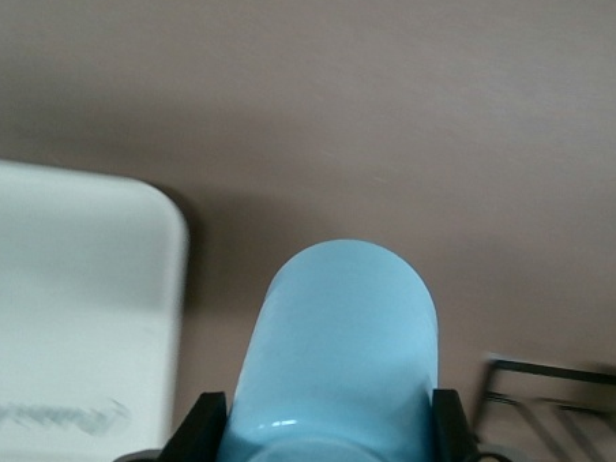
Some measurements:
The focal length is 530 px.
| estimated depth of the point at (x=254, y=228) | 0.36m |
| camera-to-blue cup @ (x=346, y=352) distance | 0.14m |
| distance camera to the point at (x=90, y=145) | 0.34m |
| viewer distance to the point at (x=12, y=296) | 0.36m |
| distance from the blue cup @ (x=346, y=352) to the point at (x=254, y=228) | 0.22m |
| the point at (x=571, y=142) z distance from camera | 0.35m |
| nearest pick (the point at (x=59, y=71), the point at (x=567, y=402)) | the point at (x=59, y=71) |
